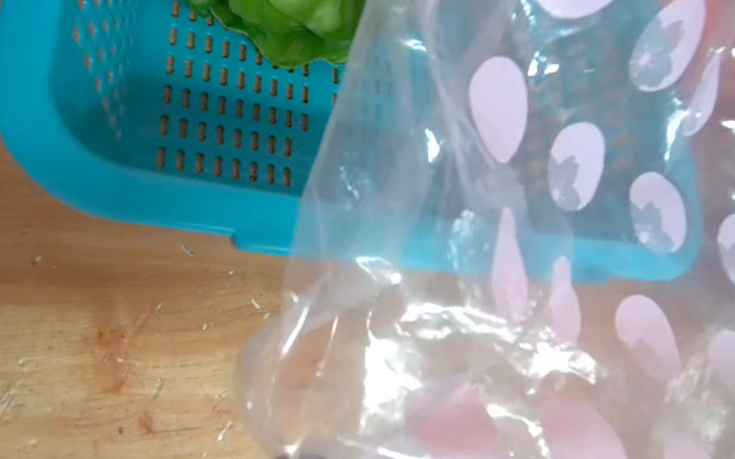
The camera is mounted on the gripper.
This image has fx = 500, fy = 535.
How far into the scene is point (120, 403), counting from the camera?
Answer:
~19.4 centimetres
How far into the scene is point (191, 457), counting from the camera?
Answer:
~20.4 centimetres
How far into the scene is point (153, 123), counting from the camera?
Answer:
~21.9 centimetres
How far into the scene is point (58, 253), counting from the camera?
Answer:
~19.0 centimetres
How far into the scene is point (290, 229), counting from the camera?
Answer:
~13.6 centimetres
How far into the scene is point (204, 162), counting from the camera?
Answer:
~22.9 centimetres
